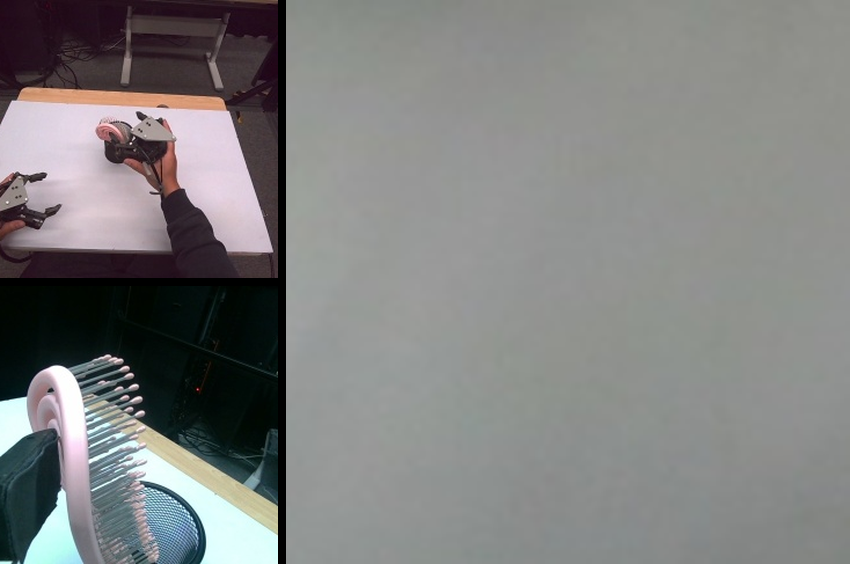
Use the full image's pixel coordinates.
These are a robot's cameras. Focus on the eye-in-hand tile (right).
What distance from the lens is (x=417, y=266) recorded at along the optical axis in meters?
0.196

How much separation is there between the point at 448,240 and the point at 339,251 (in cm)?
2.0

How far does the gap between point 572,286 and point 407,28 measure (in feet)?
0.283

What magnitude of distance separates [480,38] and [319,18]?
1.66 inches

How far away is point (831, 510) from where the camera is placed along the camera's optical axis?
156 mm

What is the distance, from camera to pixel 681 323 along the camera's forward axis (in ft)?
0.588

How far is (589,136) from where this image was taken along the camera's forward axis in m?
0.210

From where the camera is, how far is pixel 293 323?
0.191m

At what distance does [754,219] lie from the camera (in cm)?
19.1

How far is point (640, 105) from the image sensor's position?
213 millimetres

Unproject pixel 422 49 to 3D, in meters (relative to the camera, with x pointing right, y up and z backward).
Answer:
(-0.031, 0.050, -0.236)

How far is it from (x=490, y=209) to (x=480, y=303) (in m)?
0.021

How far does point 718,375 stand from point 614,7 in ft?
0.313

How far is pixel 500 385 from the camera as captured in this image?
177mm

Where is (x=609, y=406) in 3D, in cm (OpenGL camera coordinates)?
(0.6, -1.8, -17.1)

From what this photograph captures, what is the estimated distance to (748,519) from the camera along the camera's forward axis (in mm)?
157

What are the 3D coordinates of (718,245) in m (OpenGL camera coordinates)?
(0.024, 0.006, -0.188)

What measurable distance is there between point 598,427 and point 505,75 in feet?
0.283
